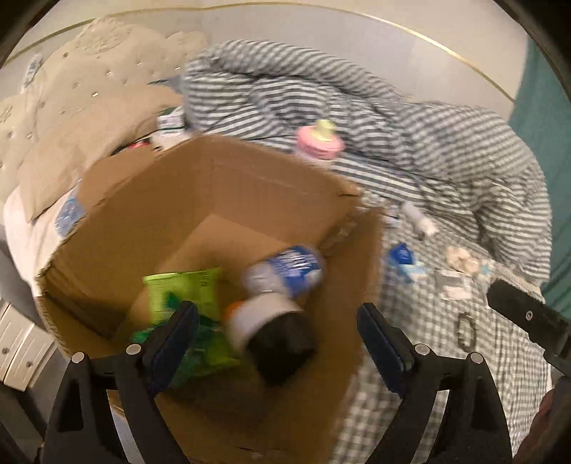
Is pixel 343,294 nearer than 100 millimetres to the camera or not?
no
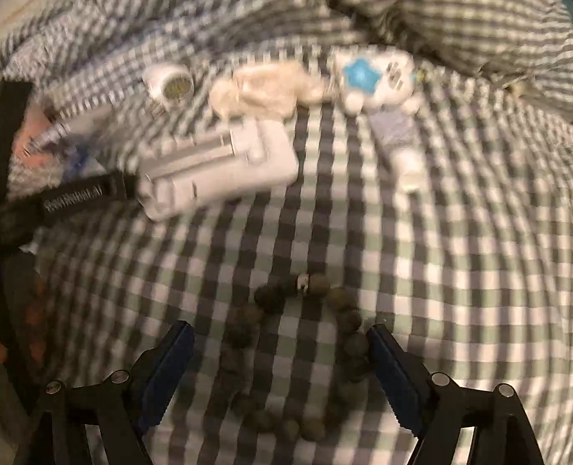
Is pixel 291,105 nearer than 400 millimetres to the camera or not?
yes
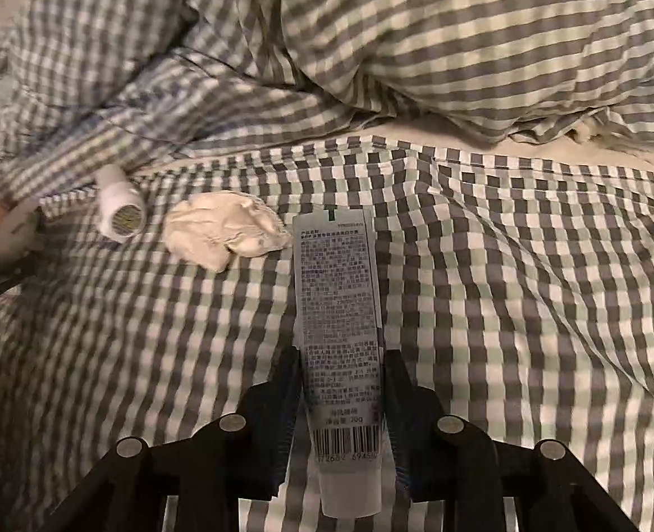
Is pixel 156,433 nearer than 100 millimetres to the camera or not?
no
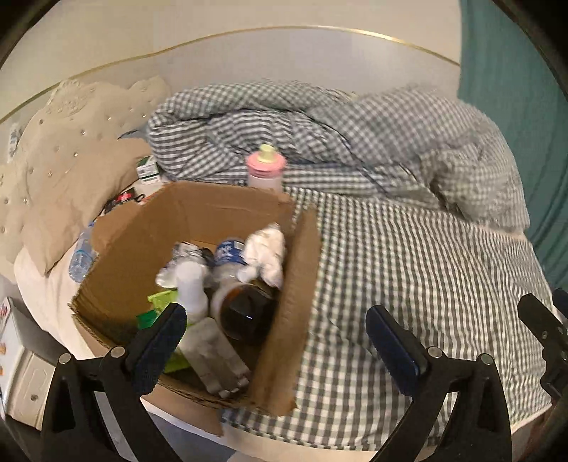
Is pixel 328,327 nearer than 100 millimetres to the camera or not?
no
